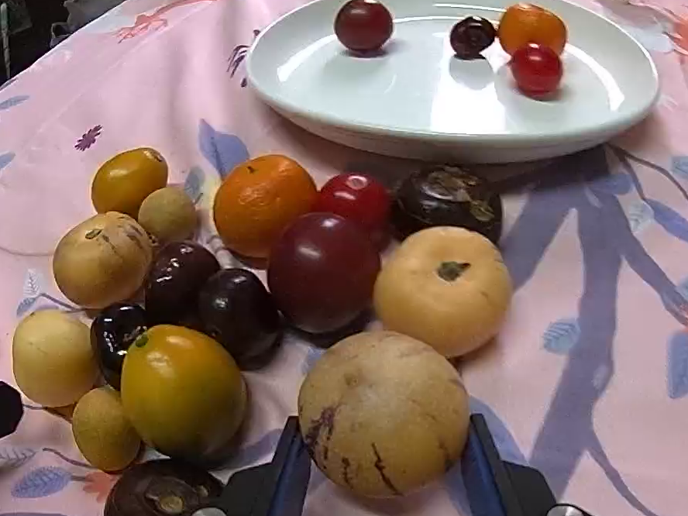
Q1. Would the red tomato at pixel x=537, y=68 sit on the right once the photo is rotated through 180 degrees?
A1. No

Q2. If a tool sweeps the red tomato at pixel x=537, y=68 leftward in the camera image, does the red tomato at pixel x=537, y=68 get closer to the dark red plum?
A2. Yes

Q3. Suppose a depth sensor's output is colored so far things are bright and near things are dark. Which of the tan purple-streaked melon or the red tomato at pixel x=537, y=68 shows up brighter?
A3. The red tomato

Q4. A robot ignoring depth compares the image sizes of the red tomato at pixel x=537, y=68 and the tan purple-streaked melon. Would it underestimate or overestimate the true size of the red tomato at pixel x=537, y=68 relative to the tan purple-streaked melon?
A4. Underestimate

Q5. Rejecting the object shown lower in the frame, which of the red tomato at pixel x=537, y=68 or the dark red plum would be chosen?
A5. The red tomato

